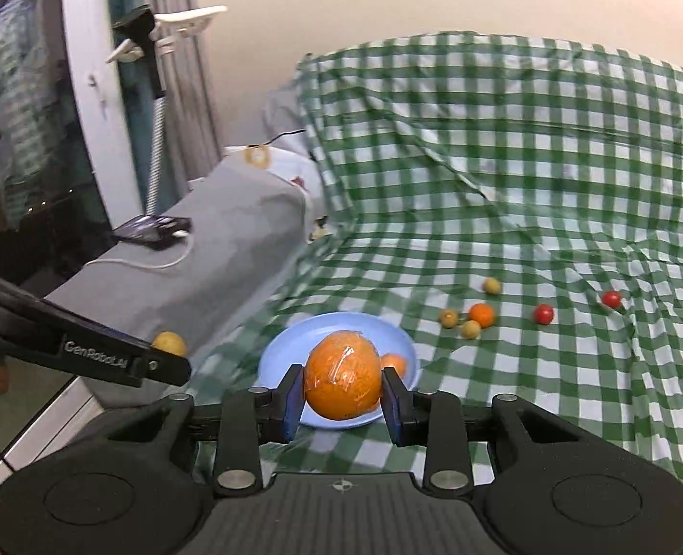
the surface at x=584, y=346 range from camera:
0.420 metres
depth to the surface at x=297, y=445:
0.365 metres
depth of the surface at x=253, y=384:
0.446 metres
